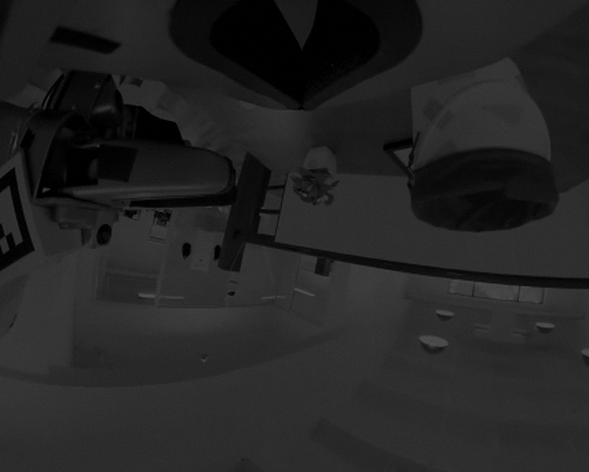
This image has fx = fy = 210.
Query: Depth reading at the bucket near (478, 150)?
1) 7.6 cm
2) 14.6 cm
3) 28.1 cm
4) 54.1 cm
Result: 2
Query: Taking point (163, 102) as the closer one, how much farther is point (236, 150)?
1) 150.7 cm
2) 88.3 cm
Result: 2
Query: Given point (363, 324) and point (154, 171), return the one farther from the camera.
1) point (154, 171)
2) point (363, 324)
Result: 2
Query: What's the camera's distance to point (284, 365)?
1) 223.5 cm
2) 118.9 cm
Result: 1
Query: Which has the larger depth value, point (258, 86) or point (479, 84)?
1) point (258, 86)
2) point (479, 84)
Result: 2
